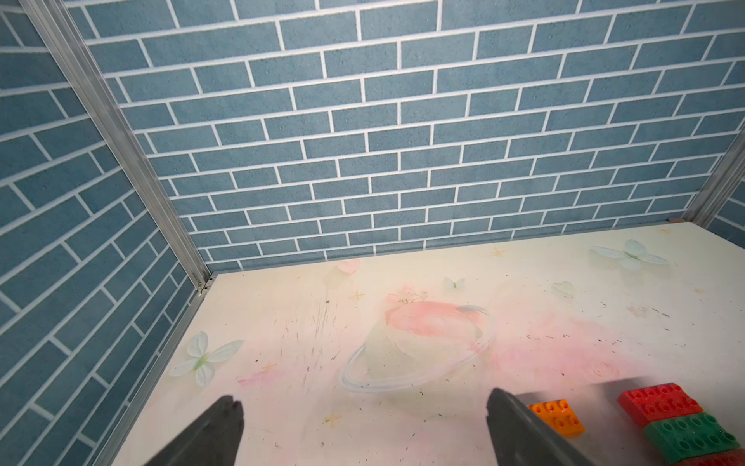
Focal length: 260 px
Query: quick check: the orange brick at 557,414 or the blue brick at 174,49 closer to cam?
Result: orange brick
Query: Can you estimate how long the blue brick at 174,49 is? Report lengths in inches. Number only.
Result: 7.9
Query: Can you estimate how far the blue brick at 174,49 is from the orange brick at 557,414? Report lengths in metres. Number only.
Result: 0.703
